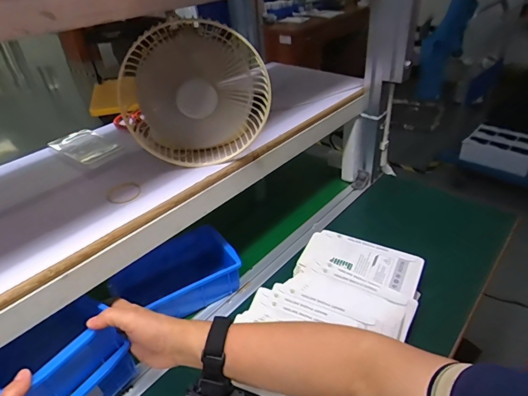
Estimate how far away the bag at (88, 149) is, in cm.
61.5
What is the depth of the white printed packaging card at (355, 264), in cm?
61.1
